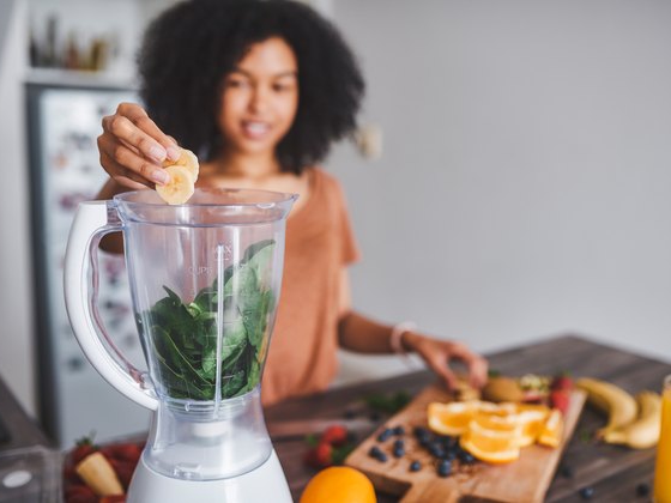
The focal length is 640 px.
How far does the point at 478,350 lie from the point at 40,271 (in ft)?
6.54

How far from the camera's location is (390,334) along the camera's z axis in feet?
4.60

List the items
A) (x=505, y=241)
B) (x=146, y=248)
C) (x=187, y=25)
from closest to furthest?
(x=146, y=248) < (x=187, y=25) < (x=505, y=241)

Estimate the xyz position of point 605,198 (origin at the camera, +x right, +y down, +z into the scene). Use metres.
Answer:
(0.90, -0.18, 2.13)

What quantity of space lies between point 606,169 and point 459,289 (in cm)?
83

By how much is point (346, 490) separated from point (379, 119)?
7.94 feet

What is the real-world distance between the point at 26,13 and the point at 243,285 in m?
2.92

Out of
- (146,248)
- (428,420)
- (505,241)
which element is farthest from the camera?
(505,241)

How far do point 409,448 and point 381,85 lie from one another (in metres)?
2.22

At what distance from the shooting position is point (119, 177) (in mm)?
684

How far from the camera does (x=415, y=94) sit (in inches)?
108

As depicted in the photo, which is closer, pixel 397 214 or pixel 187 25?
pixel 187 25

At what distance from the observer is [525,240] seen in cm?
243

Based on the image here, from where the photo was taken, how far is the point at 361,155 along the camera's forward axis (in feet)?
10.0

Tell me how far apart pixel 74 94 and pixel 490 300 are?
6.63ft

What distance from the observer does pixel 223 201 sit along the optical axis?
2.57ft

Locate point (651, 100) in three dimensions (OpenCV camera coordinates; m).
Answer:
(0.97, -0.47, 1.96)

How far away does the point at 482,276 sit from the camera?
2610 millimetres

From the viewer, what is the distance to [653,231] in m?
2.01

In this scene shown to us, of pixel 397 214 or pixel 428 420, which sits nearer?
pixel 428 420

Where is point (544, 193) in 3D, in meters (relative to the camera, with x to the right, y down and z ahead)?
(0.76, -0.21, 2.33)

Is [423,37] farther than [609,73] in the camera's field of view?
Yes

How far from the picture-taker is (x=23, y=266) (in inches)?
119
